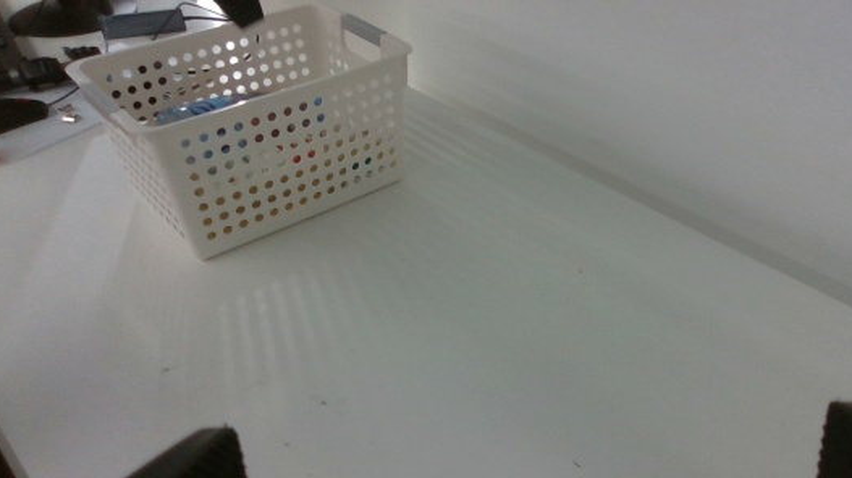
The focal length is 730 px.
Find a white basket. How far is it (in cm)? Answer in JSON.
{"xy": [251, 167], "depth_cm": 65.1}
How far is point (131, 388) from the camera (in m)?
0.562
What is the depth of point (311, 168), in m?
0.702
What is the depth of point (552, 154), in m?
0.931
